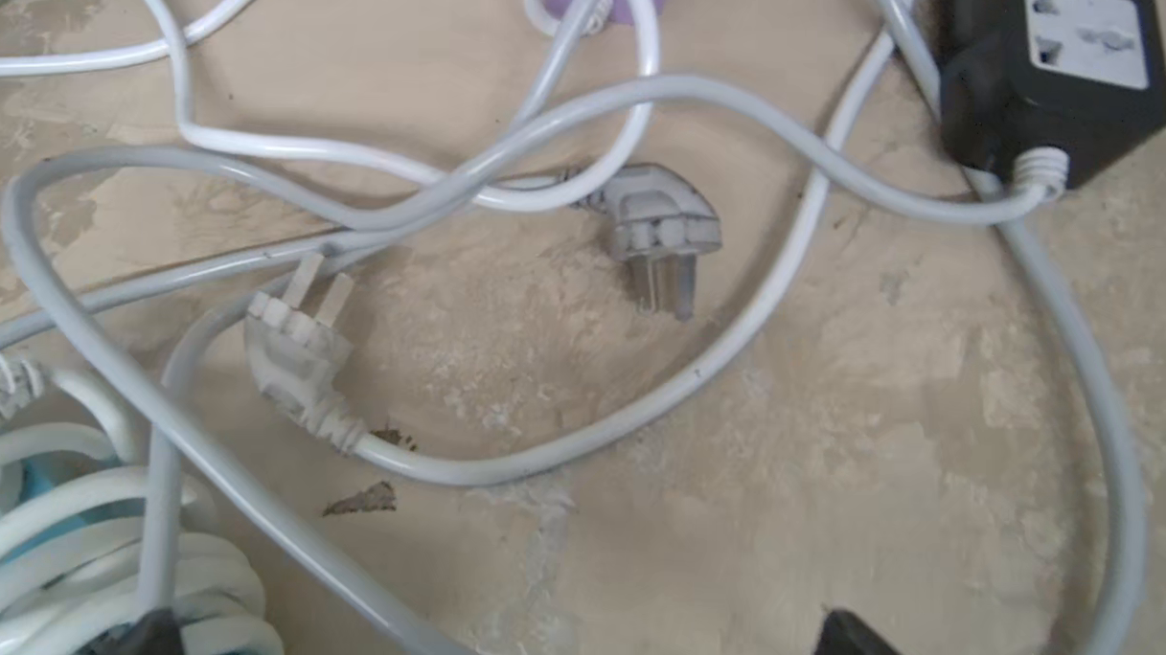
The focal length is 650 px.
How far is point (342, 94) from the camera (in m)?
0.27
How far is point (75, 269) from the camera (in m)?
0.25
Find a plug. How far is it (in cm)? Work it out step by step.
Position in the image: (667, 224)
Opposite edges: (626, 167), (694, 290)
Span in pixels = √((694 - 626)² + (290 - 167)²) = 141 px
Actual span ≈ 4.2 cm
Depth = focal length · actual span / span in pixels = 650 · 4.2 / 141 = 19.4 cm
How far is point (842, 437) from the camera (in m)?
0.20
